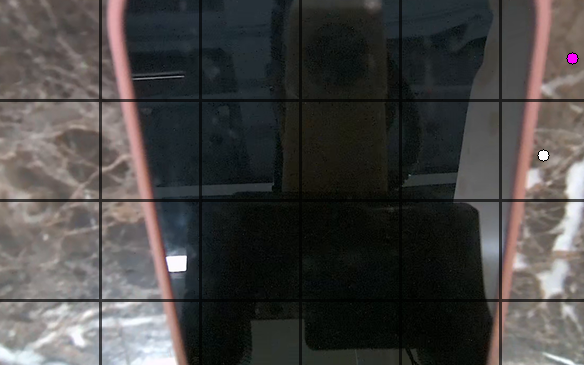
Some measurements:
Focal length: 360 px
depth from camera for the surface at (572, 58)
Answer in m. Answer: Approx. 0.082 meters
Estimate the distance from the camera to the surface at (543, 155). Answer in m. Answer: Approx. 0.086 meters
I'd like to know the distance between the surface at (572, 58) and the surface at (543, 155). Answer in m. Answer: Approx. 0.024 meters
